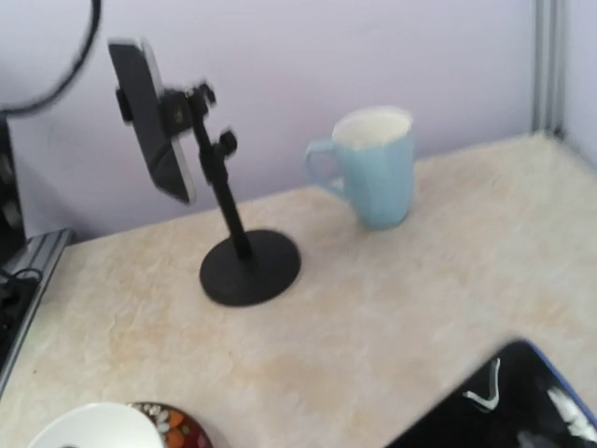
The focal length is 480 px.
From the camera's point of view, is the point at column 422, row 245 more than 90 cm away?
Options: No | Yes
No
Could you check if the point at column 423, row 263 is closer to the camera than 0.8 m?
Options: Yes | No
Yes
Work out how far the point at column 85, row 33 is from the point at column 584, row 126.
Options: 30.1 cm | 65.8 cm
65.8 cm
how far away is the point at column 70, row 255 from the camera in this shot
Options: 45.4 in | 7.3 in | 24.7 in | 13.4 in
24.7 in
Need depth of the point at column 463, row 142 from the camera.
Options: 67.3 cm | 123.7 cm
67.3 cm
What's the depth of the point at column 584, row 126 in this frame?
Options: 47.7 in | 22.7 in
22.7 in
